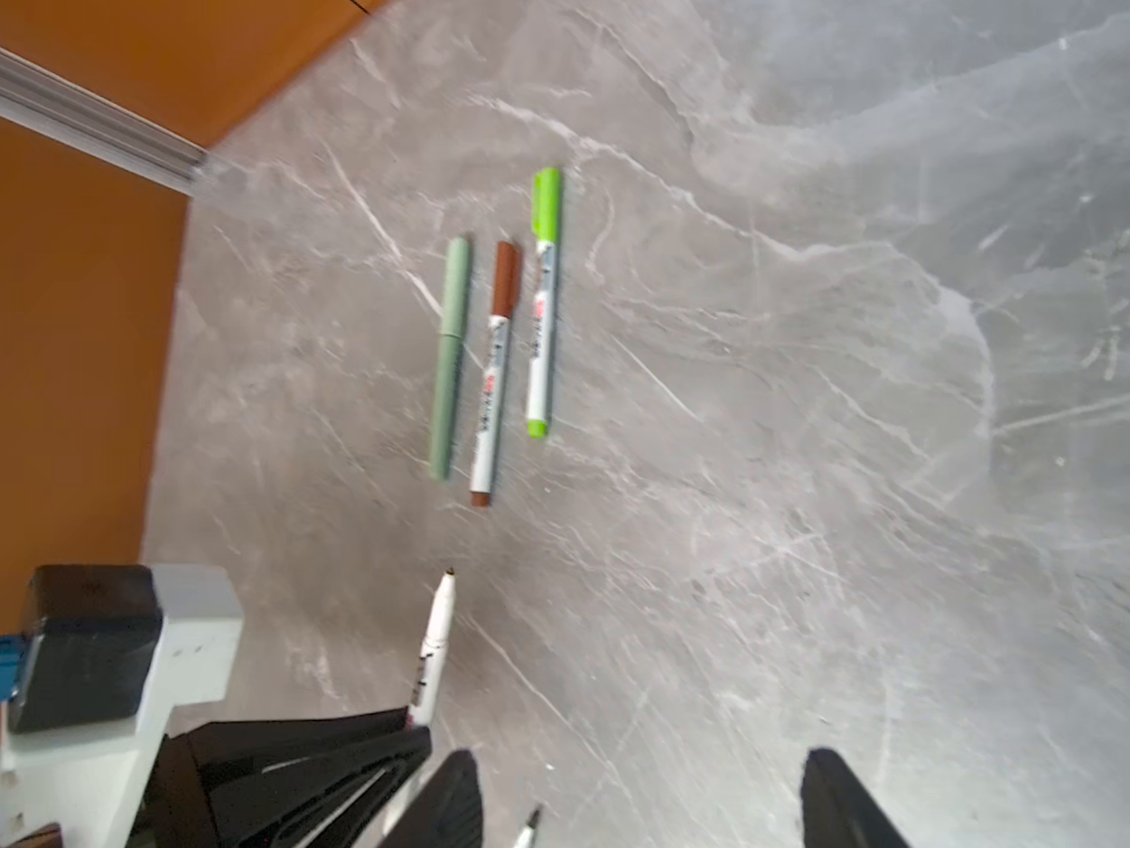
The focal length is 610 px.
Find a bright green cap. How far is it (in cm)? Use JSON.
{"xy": [548, 180], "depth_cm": 33.5}
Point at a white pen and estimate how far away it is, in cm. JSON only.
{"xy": [507, 277], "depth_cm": 34.4}
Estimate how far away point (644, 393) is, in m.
0.289
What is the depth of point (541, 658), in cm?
29.9
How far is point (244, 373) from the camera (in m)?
0.526
